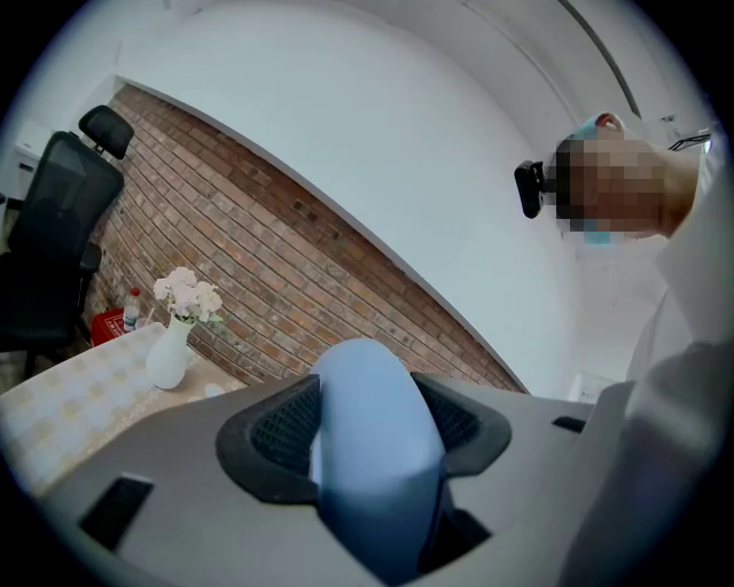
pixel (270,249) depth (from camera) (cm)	64.9
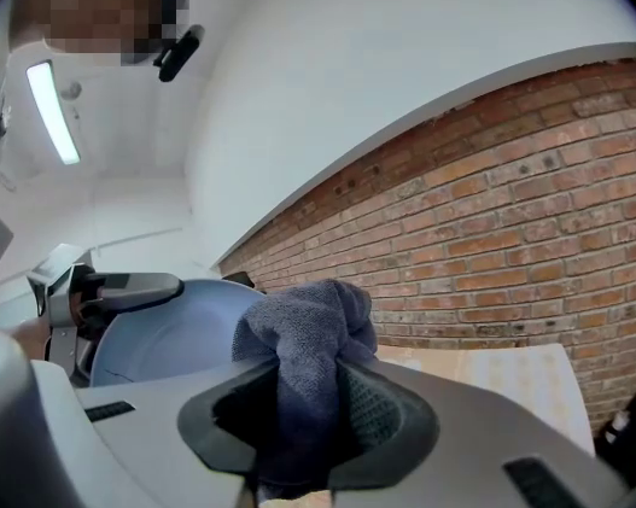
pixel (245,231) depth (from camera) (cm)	124.5
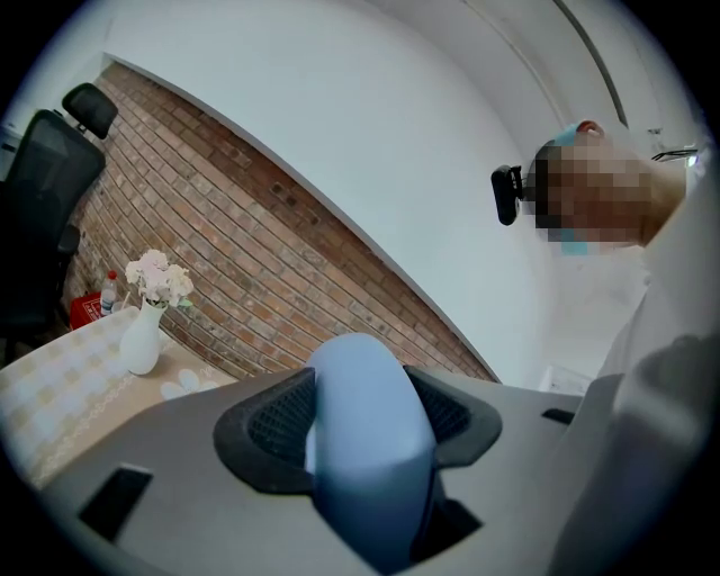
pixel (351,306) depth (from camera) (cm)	79.1
